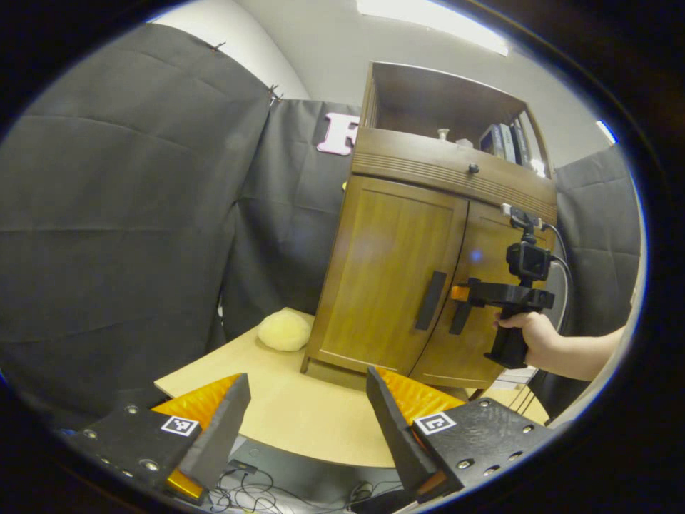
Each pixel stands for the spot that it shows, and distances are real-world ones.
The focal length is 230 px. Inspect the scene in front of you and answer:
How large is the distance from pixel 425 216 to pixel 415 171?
13.2cm

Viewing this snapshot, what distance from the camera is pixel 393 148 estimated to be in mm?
526

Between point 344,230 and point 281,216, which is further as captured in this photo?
point 281,216

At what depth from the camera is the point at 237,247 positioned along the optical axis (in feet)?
3.592

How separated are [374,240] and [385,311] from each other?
0.202 meters

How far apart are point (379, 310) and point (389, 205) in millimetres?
296

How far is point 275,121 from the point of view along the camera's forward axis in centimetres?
103.5

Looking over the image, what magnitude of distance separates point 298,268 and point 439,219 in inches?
30.17

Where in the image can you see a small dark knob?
(473,168)

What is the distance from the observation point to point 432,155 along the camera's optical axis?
512mm

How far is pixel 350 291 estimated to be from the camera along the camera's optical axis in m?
0.568

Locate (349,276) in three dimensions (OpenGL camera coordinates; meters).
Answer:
(0.018, -0.055, -0.566)

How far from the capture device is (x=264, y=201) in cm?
107.5

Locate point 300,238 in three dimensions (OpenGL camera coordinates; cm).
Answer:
(-20.7, 10.2, -110.0)

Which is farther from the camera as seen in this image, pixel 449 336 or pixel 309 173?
pixel 309 173

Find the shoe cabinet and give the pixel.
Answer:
[420, 270]

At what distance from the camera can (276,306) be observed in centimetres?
113.8

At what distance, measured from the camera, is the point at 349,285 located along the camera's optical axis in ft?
1.862
